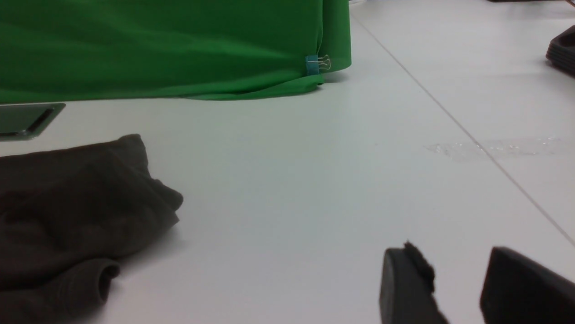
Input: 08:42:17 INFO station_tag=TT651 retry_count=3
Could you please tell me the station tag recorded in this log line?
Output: The station tag is TT651.
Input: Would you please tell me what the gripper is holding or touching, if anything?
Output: The gripper isn't holding or touching anything.
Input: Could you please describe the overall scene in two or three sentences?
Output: The view shows a mostly clear white tabletop with a crumpled dark cloth on the left. A hanging sheet with a small binder clip on it runs along the back. Part of a flat dark-edged object shows at the left edge, and part of a black object shows at the upper right.
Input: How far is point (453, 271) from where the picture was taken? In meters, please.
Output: 0.319
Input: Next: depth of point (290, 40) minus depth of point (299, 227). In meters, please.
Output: 0.253
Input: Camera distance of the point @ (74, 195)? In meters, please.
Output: 0.325
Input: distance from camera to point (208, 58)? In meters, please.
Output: 0.611
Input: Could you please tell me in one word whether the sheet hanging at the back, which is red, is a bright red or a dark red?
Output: Green.
